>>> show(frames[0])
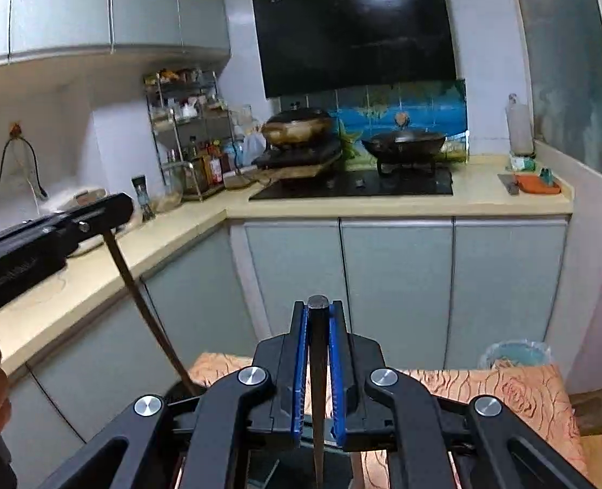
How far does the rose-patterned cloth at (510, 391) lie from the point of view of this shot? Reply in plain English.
Roughly 39.9 cm from the viewpoint.
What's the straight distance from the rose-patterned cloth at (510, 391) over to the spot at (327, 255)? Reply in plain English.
~79.9 cm
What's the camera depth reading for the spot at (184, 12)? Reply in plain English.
Maybe 115.9 cm.
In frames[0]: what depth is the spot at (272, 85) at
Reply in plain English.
Roughly 139.3 cm from the viewpoint.
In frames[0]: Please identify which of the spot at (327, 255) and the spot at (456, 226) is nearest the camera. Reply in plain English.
It's the spot at (456, 226).
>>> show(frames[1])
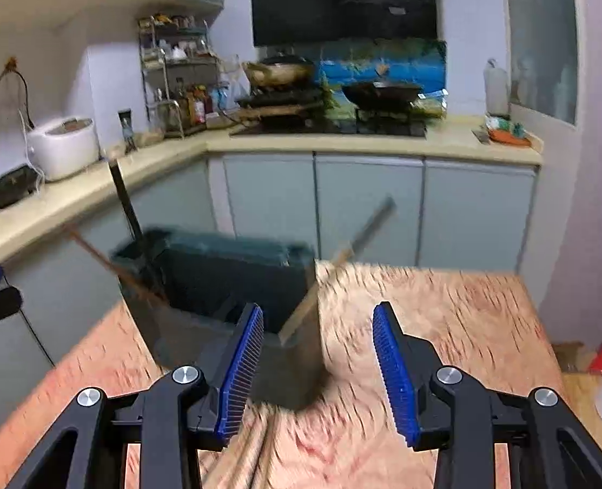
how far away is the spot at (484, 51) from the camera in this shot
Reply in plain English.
113.7 cm.
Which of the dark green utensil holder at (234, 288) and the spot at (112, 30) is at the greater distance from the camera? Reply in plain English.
It's the spot at (112, 30).
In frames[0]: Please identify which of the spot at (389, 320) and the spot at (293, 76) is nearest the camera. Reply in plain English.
Pretty sure it's the spot at (389, 320).
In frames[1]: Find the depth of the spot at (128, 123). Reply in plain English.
Approximately 115.7 cm.
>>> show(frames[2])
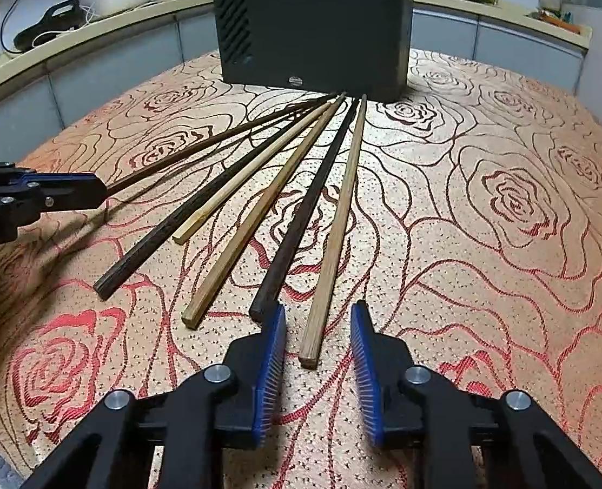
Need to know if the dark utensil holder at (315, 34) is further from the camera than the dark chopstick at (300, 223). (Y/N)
Y
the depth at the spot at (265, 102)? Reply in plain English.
The spot at (265, 102) sits about 30.1 cm away.
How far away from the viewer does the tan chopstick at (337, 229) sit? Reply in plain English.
The tan chopstick at (337, 229) sits about 16.7 cm away.
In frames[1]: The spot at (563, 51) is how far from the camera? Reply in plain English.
It's 56.3 cm away.
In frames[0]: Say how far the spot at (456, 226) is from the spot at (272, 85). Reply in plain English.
~101.2 cm
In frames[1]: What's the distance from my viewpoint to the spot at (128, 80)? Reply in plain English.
Around 118.8 cm.
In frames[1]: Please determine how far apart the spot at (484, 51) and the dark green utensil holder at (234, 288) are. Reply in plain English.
I get 150.4 cm.
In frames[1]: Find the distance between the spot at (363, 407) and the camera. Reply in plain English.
Its depth is about 31.7 cm.
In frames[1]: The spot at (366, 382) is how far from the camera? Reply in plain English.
About 34.7 cm from the camera.
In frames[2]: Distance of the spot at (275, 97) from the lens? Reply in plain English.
31.1 cm or so.
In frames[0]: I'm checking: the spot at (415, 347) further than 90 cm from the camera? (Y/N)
Y
